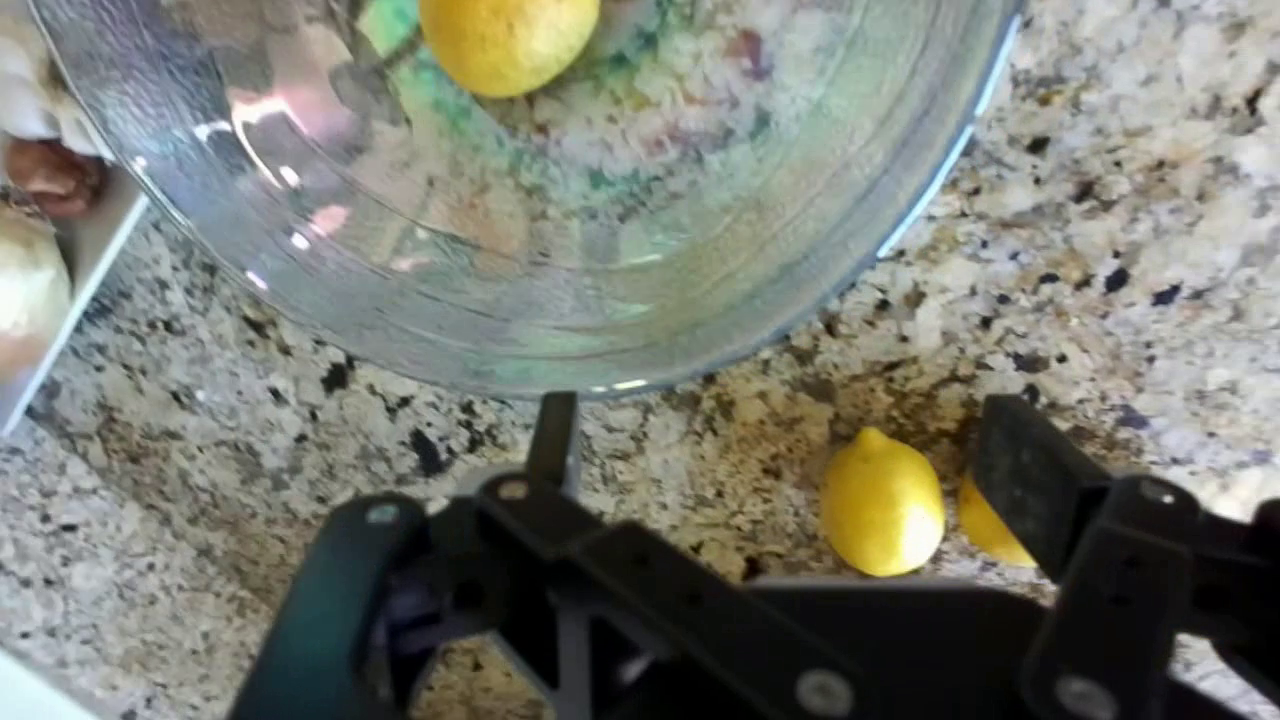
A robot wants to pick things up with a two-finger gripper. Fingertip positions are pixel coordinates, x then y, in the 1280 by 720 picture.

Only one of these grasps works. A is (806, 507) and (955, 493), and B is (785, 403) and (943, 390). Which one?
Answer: A

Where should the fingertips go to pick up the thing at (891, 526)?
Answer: [[795, 495], [962, 476]]

